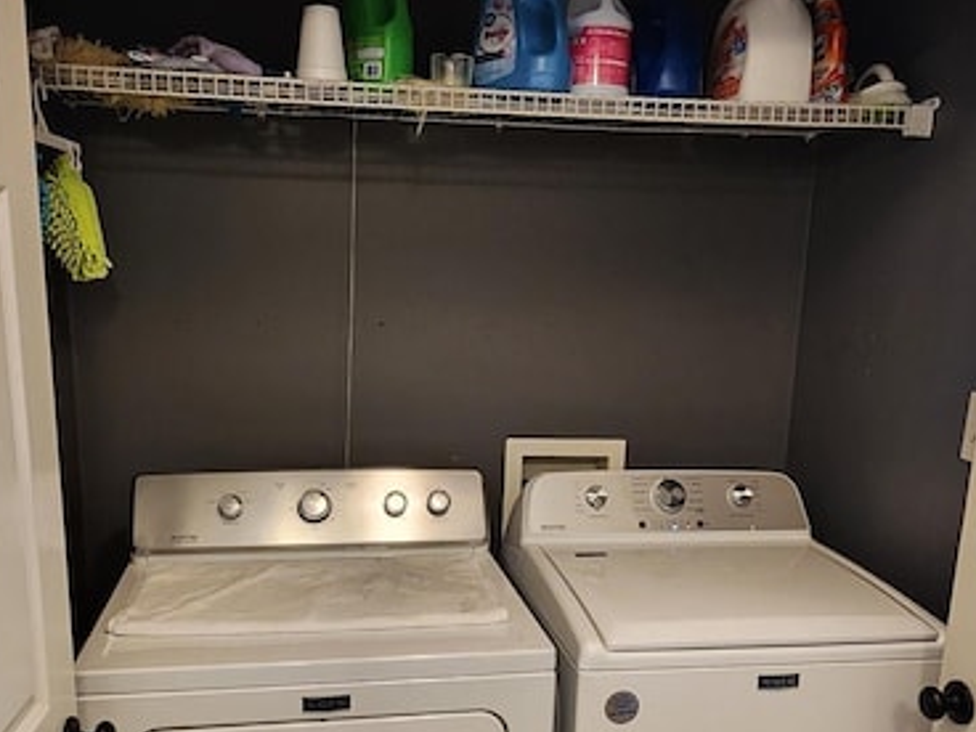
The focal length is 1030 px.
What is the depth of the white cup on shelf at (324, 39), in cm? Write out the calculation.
Edges: (321, 3), (321, 85)
Actual size ~ 14.1 cm
Apparent size = 85 - 3 = 82 px
Depth = focal length * actual size / apparent size = 1030 * 14.1 / 82 = 177.1 cm
